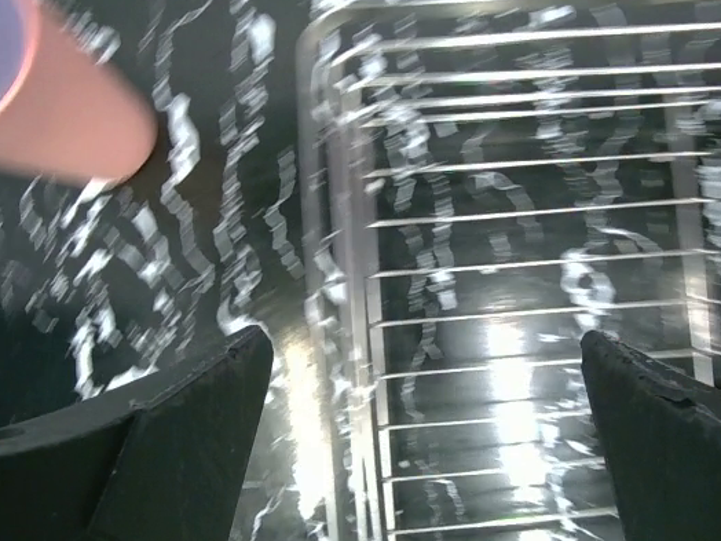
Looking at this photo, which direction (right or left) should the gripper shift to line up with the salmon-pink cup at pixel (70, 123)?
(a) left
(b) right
a

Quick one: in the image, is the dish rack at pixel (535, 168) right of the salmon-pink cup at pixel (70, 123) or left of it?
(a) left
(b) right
b

